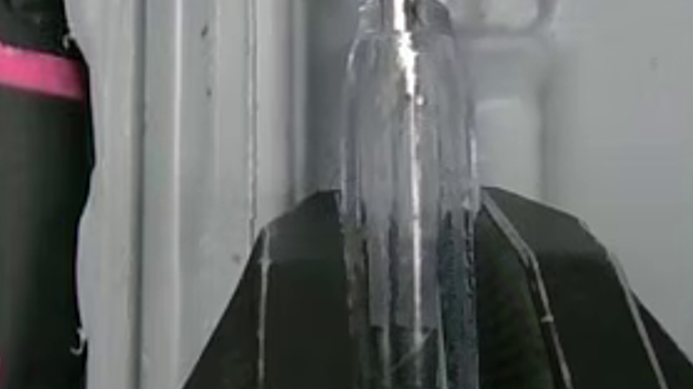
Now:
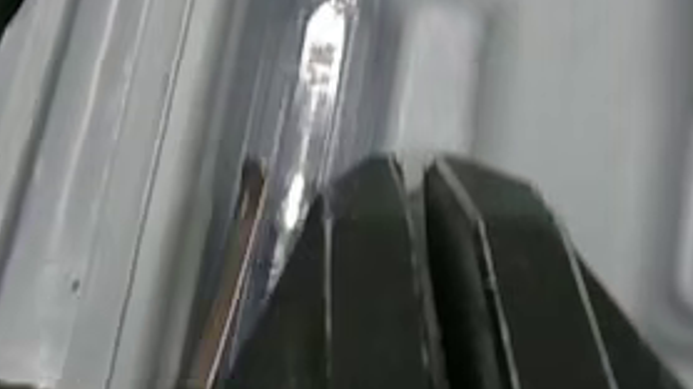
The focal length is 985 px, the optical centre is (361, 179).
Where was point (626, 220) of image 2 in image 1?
out of view
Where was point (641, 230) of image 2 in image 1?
out of view
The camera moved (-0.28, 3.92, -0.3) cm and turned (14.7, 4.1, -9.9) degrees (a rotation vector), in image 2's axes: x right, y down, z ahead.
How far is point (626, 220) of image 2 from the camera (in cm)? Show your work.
In image 1: out of view, so can't triangulate
Depth by eye ≈ 11.2 cm
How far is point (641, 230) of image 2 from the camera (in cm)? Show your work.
In image 1: out of view, so can't triangulate
Depth by eye ≈ 11.2 cm
